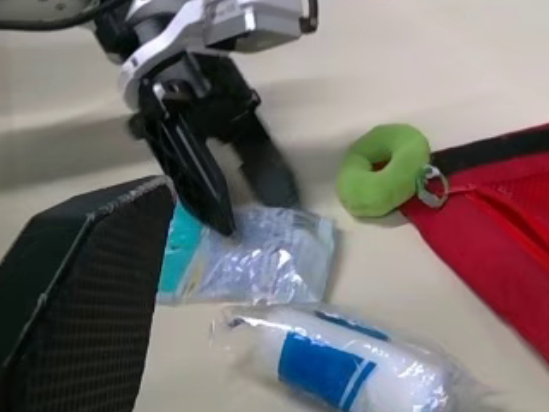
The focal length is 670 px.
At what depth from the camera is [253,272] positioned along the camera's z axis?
1.160 feet

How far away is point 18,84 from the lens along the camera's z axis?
0.563 meters

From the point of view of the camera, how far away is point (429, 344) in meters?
0.323

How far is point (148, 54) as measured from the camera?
0.369 meters

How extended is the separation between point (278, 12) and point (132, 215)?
0.937ft

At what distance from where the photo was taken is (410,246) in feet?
1.250

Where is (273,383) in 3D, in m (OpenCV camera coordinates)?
(0.000, 0.079, 0.305)

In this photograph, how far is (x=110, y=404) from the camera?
79 mm

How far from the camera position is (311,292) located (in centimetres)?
34.9

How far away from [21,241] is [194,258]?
0.284 m

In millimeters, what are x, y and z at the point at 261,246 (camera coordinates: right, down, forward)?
(-6, 21, 365)

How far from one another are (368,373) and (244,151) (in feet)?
0.652

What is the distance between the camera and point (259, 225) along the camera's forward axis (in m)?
0.377

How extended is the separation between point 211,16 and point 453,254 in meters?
0.185

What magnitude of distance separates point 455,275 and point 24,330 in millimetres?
326

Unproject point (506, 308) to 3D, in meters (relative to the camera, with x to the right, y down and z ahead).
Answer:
(0.117, 0.051, 0.329)

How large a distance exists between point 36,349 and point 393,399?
0.224 metres

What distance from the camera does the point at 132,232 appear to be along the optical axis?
0.086m
